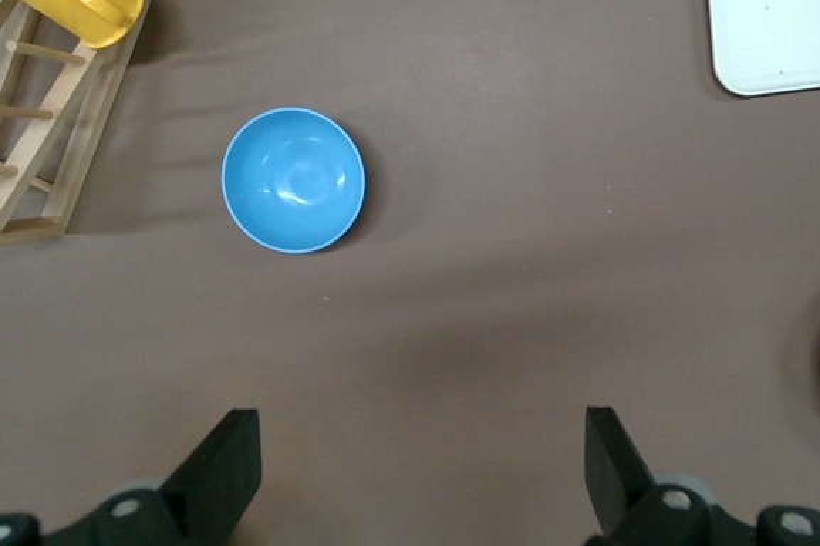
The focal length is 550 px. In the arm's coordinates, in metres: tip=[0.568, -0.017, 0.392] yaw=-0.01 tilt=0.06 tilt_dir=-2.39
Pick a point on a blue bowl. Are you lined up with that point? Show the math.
Blue bowl: pixel (294, 178)
Spot straight below the gripper: (467, 220)
Error right in the picture ~ -0.172 m
Error up in the picture ~ 0.047 m
Picture right, in the arm's axes = (cos(yaw), sin(yaw)) = (cos(-0.01), sin(-0.01)) = (1.000, -0.010)
Picture up, in the arm's axes = (-sin(yaw), cos(yaw)) = (0.010, 1.000)
Move = error right * picture right + error up * picture up = -0.172 * (1.000, -0.010) + 0.047 * (0.010, 1.000) = (-0.172, 0.049) m
Goal = tip + move = (0.568, -0.017) + (-0.172, 0.049) = (0.396, 0.032) m
Length of the move = sqrt((-0.172)**2 + 0.049**2) = 0.179 m
Lined up (within 0.02 m)? 0.179 >= 0.02, so no
